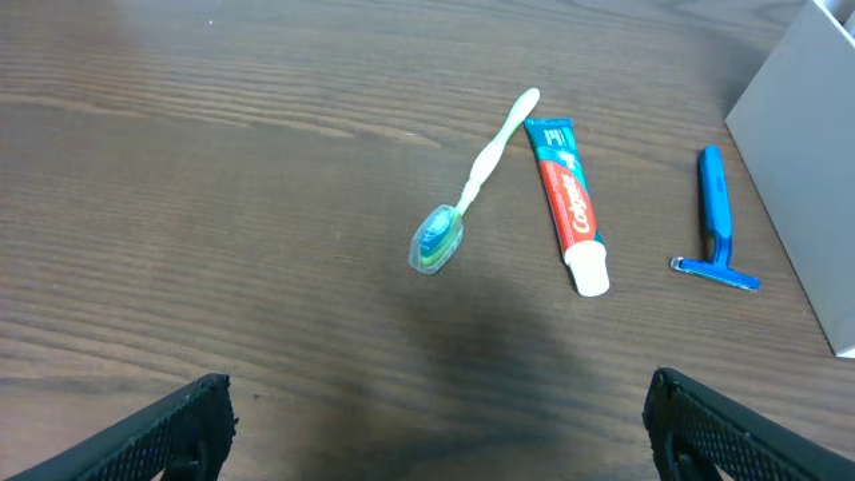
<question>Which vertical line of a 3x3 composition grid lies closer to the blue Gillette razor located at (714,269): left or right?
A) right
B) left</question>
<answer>A)</answer>
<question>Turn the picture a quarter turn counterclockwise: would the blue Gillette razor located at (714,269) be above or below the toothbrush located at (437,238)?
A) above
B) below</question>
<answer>A)</answer>
